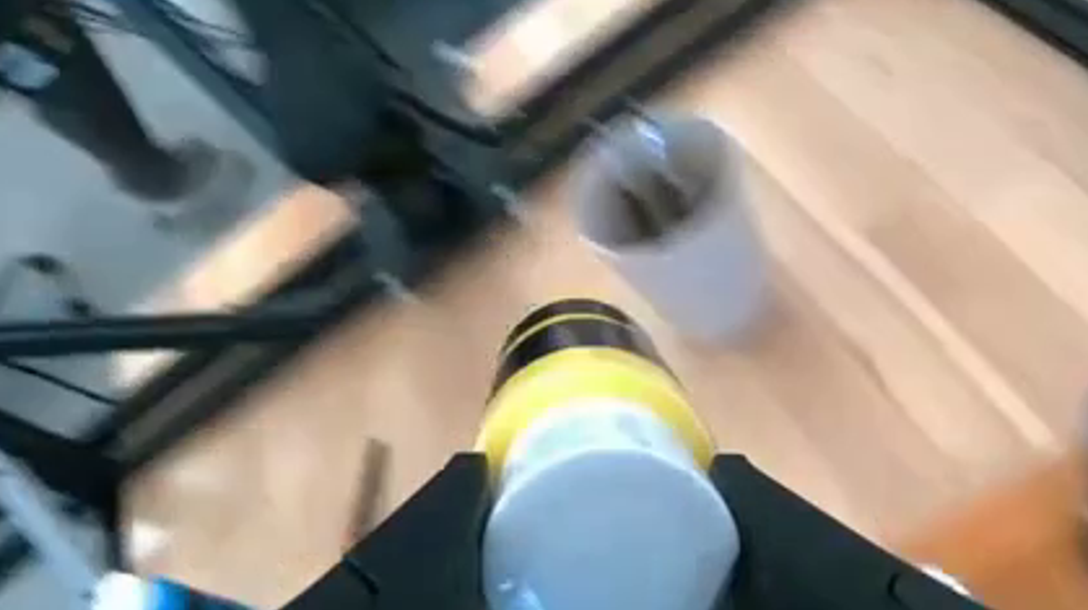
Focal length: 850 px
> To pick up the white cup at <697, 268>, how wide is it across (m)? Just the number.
0.075
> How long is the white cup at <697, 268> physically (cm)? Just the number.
11.7
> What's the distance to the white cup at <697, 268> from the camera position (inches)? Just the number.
15.9
